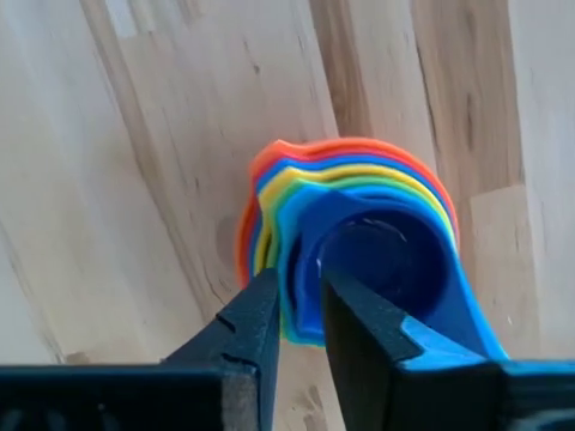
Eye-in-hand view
[request] Give me the range from the camera to point <337, 181>. Report lengths in mm. Leave out the unit.
[reply] 130
[request] How much distance separates the camera from point <519, 299>? Report lengths in mm. Leave out the unit.
[reply] 223
[request] closer one? point <85, 357> / point <300, 184>
[reply] point <300, 184>
[request] Please tell me the depth of point <428, 241> as seen from the camera. Report lengths in mm. Leave out the unit.
[reply] 137
[request] How far is point <238, 192> from where the picture was taken? Report lengths in mm. Leave out the unit.
[reply] 195
[request] If you stretched a string from point <445, 95> straight to point <85, 357>, how long would it be? Report lengths in mm. Leave out the unit.
[reply] 236
